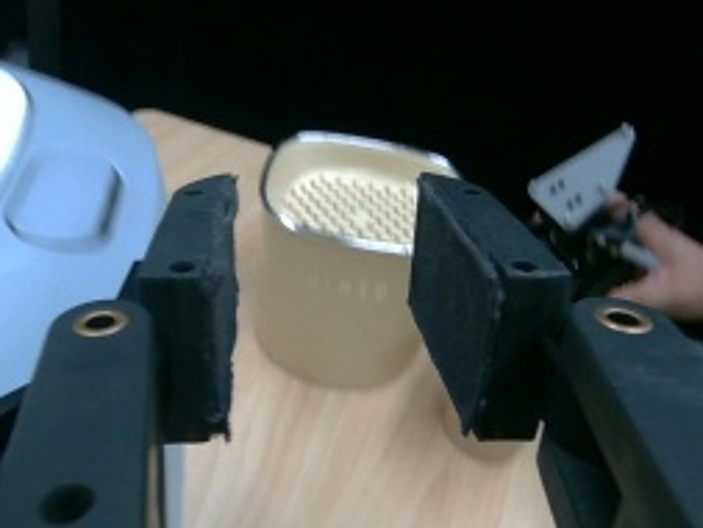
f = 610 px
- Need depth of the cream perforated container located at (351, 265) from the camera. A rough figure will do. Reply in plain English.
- 37 cm.
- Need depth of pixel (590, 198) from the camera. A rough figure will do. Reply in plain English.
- 45 cm.
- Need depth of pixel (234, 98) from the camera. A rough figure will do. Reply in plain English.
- 136 cm.
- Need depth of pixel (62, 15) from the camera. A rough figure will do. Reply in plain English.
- 142 cm.
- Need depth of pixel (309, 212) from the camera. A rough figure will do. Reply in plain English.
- 42 cm.
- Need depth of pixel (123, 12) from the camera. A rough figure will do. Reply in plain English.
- 146 cm.
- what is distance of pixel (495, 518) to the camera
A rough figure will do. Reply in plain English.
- Pixel (495, 518) sits about 38 cm away.
